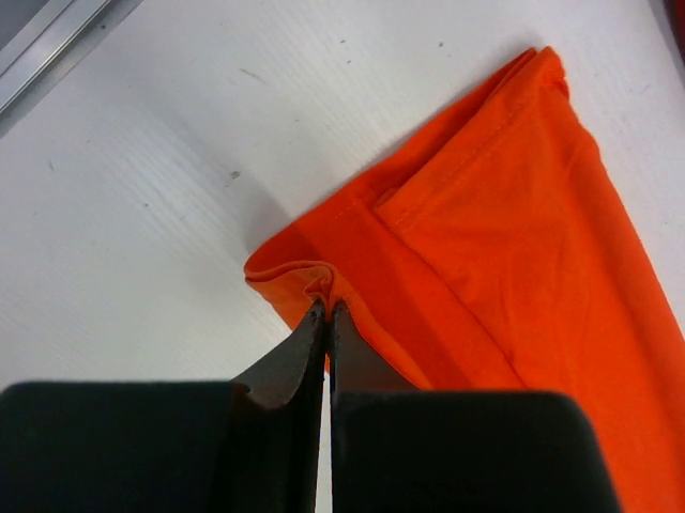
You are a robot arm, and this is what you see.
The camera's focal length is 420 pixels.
Q: In the actual world, the spot at pixel 174,248 is how far from the spot at pixel 250,316?
A: 5.5 cm
Q: Depth estimate for the spot at pixel 5,290, please.
A: 21.4 cm
Q: Depth estimate for the spot at pixel 174,248, please.
A: 21.8 cm
Q: Estimate the true distance between the spot at pixel 492,188 and the spot at pixel 2,145.
A: 23.8 cm
Q: Does the spot at pixel 640,99 or the spot at pixel 2,145 sit farther from the camera?
A: the spot at pixel 640,99
